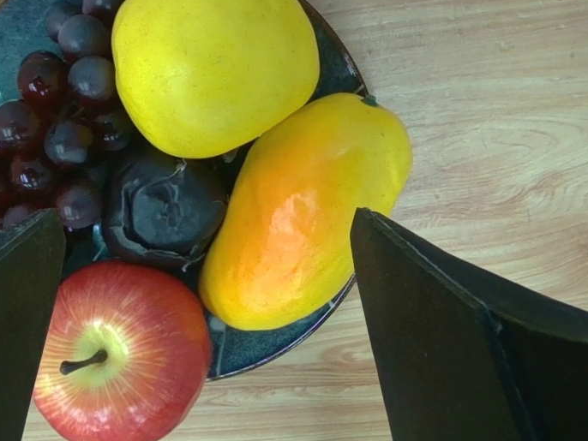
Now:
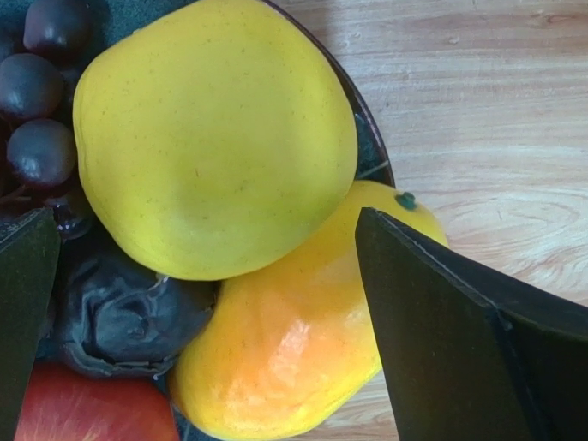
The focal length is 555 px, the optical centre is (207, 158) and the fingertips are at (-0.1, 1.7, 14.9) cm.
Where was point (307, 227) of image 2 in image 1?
[284, 106]
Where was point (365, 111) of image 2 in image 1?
[346, 54]
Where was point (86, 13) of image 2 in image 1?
out of view
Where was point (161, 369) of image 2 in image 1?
[189, 259]
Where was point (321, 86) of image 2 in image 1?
[279, 1]
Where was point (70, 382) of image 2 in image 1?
[115, 264]
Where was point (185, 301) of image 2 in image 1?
[202, 192]
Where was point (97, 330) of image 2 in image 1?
[133, 215]
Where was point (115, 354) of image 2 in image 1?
[149, 240]
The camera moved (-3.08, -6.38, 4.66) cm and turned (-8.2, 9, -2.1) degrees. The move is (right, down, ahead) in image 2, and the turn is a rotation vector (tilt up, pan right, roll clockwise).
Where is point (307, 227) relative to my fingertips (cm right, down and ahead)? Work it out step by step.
Match in image 1: (284, 106)
Lens distortion: small
With the camera's turn undone = (284, 106) rotated by (8.2, -9, 2.1) degrees = (200, 26)
Shift in y = 26 − 227 = -201 px
Pixels from centre = 26 − 158 = -132 px
Depth = (focal length × move down − pixels from centre × move ahead) ÷ shift = (555 × (-6.38) − (-132) × 4.66) ÷ (-201) = (-3540.9 − (-615.12)) ÷ (-201) = -2925.78 ÷ (-201) = 14.6 cm
Right of the camera = (x − centre x) × depth ÷ focal length = (307 − 207) × 14.6 ÷ 555 = 2.6 cm
Down from the camera = (y − centre y) × depth ÷ focal length = (227 − 158) × 14.6 ÷ 555 = 1.8 cm
Offset = (right, down, depth) − fingertips = (2.6, 1.8, 14.6) − (-0.1, 1.7, 14.9) = (2.7, 0.1, -0.3) cm
Is that point where the fingertips would close? maybe
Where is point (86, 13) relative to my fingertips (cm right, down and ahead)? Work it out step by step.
Match in image 1: out of view, so can't triangulate
Depth by eye ≈ 17.1 cm
Right of the camera = (x − centre x) × depth ÷ focal length = (86 − 207) × 17.1 ÷ 555 = -3.7 cm
Down from the camera = (y − centre y) × depth ÷ focal length = (13 − 158) × 17.1 ÷ 555 = -4.5 cm
Offset = (right, down, depth) − fingertips = (-3.7, -4.5, 17.1) − (-0.1, 1.7, 14.9) = (-3.6, -6.2, 2.2) cm
Is that point where the fingertips would close? no
